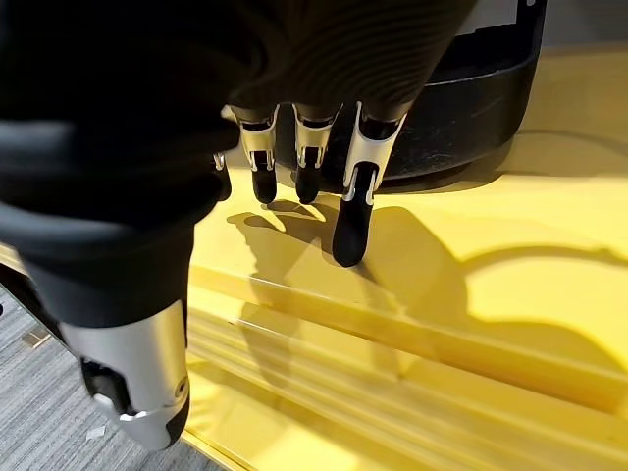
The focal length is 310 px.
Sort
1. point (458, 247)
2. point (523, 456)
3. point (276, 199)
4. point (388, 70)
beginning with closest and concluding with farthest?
point (388, 70) < point (523, 456) < point (458, 247) < point (276, 199)

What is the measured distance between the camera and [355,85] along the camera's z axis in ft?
0.24

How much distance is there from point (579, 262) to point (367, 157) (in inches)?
4.12

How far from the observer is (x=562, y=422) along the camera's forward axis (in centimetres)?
10.2

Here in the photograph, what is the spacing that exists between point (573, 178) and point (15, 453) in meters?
1.25

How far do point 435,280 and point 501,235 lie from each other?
0.154 ft

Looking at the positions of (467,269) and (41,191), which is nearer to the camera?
(41,191)

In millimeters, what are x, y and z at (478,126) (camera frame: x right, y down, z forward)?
(106, -74, 185)

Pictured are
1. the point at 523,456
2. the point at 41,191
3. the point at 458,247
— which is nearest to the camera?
the point at 41,191

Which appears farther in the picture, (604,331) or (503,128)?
(503,128)

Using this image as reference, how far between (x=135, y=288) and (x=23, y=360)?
4.387ft

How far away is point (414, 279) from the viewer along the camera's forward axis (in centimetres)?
14.6

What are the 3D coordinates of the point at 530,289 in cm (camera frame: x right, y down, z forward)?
(9.8, 1.7, 13.2)

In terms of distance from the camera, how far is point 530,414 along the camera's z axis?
106mm

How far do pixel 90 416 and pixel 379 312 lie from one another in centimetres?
103.7

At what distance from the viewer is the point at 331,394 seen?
0.486 feet

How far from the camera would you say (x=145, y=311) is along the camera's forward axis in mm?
71

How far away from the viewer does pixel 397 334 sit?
139 millimetres

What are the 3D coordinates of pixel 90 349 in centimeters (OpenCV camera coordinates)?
(-4.9, 2.3, 7.3)

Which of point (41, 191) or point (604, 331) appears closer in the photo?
point (41, 191)

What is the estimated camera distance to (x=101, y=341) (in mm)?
71

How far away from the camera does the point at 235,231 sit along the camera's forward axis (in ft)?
0.64

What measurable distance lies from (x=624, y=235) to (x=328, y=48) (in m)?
0.17
